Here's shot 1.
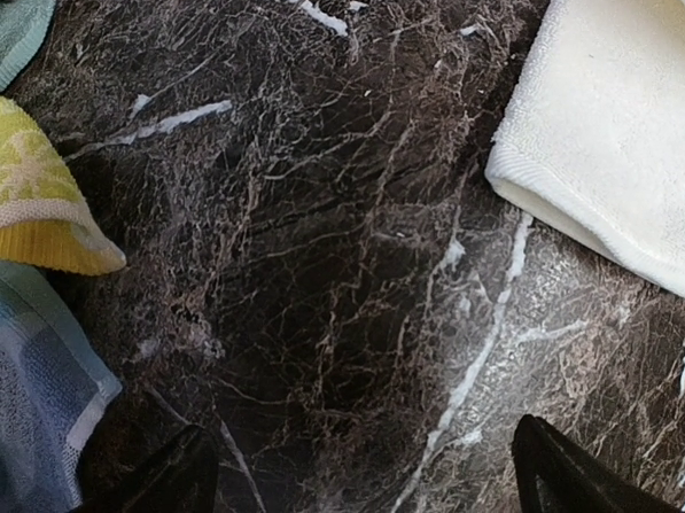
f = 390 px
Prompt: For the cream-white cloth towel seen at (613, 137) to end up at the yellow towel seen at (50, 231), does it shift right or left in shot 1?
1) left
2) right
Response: 1)

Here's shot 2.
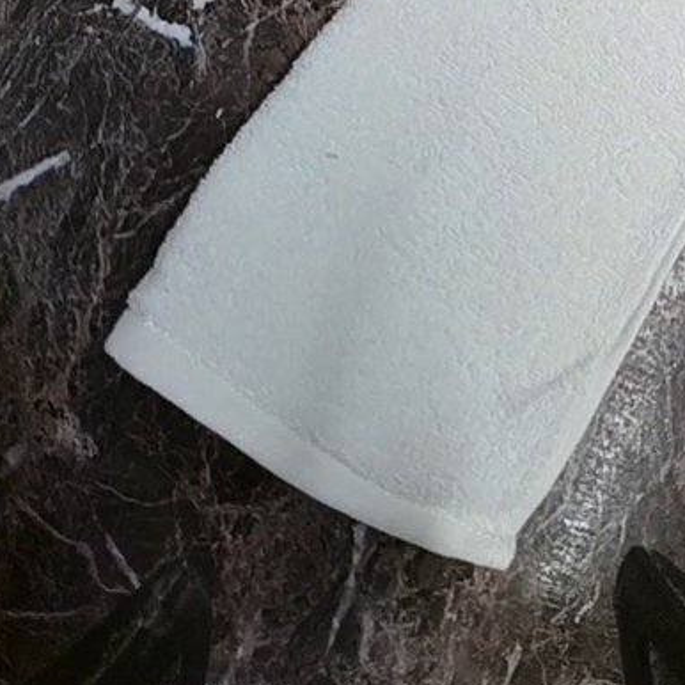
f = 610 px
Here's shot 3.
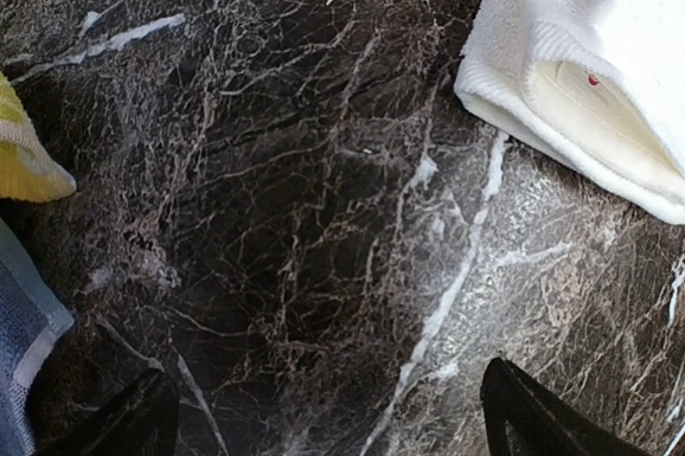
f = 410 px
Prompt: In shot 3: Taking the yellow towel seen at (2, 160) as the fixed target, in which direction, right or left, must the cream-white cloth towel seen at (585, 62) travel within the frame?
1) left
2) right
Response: 1)

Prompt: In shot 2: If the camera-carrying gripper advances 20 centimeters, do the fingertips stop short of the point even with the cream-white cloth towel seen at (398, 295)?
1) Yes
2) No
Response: 2)

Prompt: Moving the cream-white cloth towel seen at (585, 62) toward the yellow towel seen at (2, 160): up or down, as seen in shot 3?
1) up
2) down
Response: 2)

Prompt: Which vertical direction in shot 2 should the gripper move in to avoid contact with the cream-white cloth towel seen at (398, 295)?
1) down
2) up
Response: 1)

